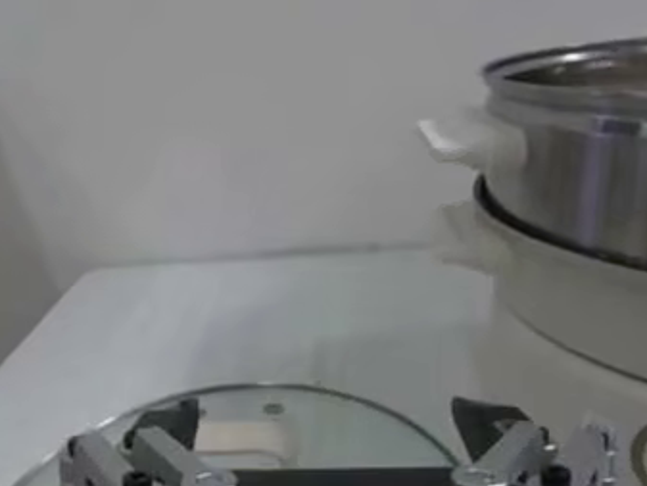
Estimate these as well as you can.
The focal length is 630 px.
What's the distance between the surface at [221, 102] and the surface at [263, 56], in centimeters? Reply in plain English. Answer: About 6.5 centimeters apart.
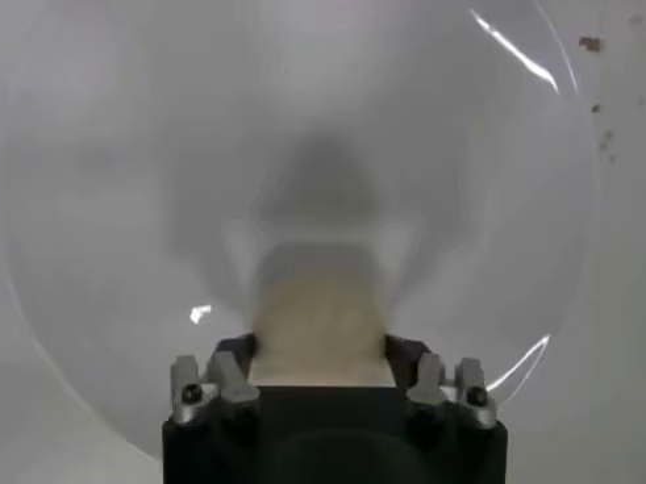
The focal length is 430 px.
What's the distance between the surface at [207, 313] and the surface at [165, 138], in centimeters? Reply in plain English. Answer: About 9.9 centimeters apart.
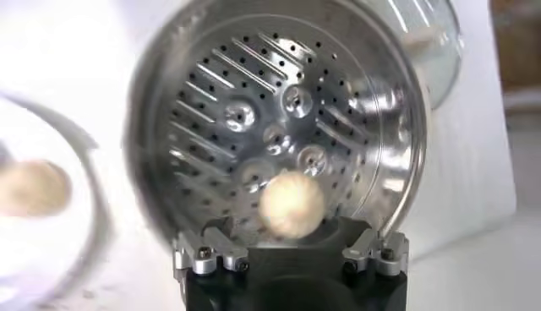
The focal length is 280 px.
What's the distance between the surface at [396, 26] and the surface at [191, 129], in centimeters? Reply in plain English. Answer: About 45.4 centimeters apart.
